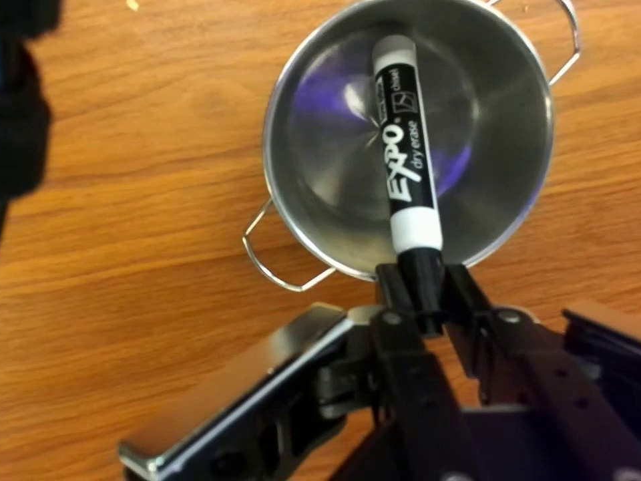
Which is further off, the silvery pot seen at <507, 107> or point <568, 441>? silvery pot seen at <507, 107>
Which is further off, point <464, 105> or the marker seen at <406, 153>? point <464, 105>
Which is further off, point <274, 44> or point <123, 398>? point <123, 398>
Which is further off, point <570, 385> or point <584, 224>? point <584, 224>
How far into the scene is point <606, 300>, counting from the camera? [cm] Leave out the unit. 25.2
